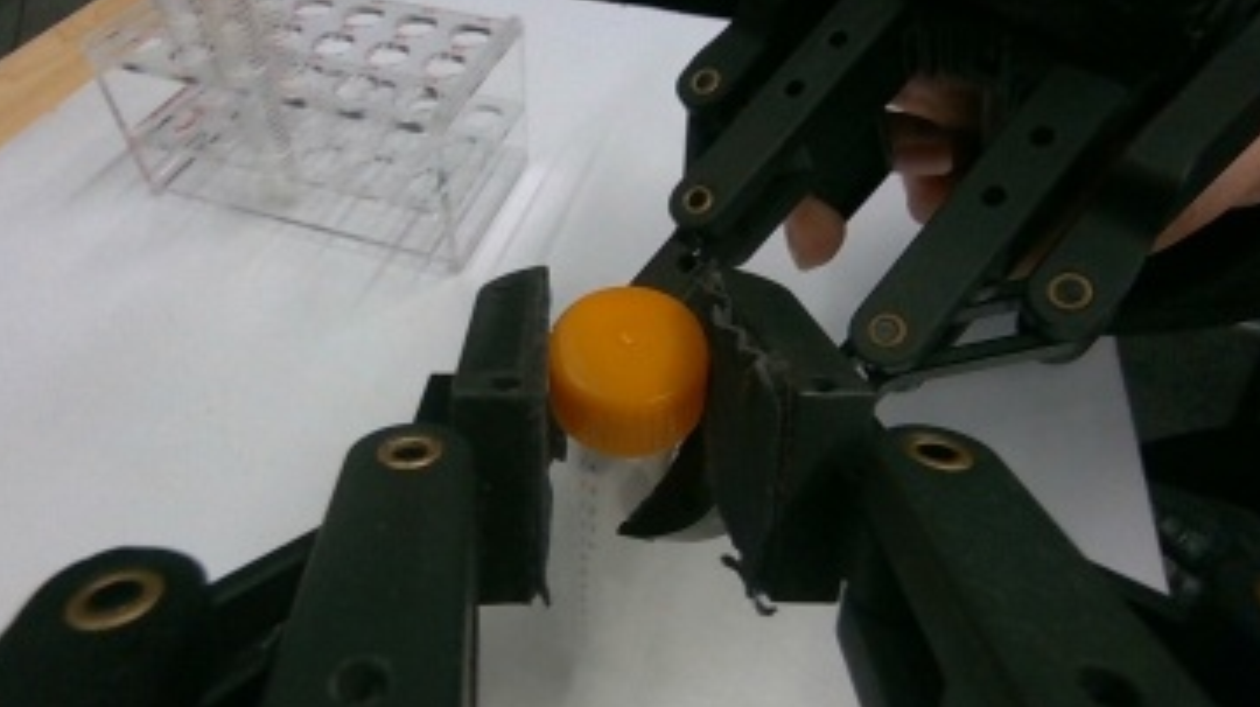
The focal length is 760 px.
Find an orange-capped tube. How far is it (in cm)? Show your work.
Position in the image: (631, 358)
Opposite edges: (630, 288), (630, 456)
Size in pixels = 456 - 288 = 168 px
True size ≈ 2.1 cm
Depth = focal length × true size / size in pixels = 760 × 2.1 / 168 = 9.5 cm
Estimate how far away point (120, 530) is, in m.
0.236
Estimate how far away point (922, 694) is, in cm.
6.4
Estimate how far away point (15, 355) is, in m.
0.282
